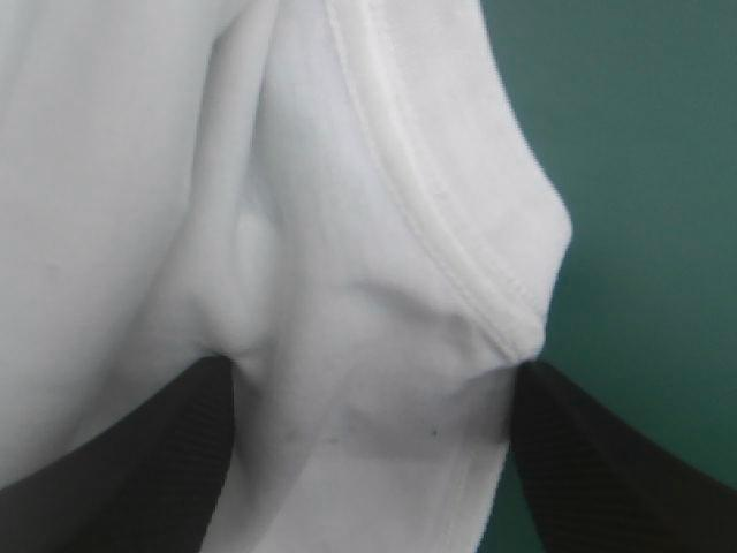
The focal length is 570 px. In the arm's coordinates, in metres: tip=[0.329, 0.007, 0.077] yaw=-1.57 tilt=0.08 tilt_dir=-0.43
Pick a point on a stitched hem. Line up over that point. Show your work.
Stitched hem: at (461, 259)
Where the gripper would land: (373, 399)
Error right in the picture ≈ 0.016 m
Error up in the picture ≈ 0.032 m
Picture right, in the arm's axes = (cos(yaw), sin(yaw)) = (cos(-1.57), sin(-1.57)) = (0.001, -1.000)
Picture up, in the arm's axes = (-sin(yaw), cos(yaw)) = (1.000, 0.001)
Move = error right × picture right + error up × picture up = 0.016 × (0.001, -1.000) + 0.032 × (1.000, 0.001) = (0.032, -0.016) m
Target = tip + move = (0.329, 0.007) + (0.032, -0.016) = (0.361, -0.009) m
Distance to move = √(0.032² + (-0.016)²) = 0.036 m
Lined up already (within 0.02 m)? 0.036 ≥ 0.02, so no
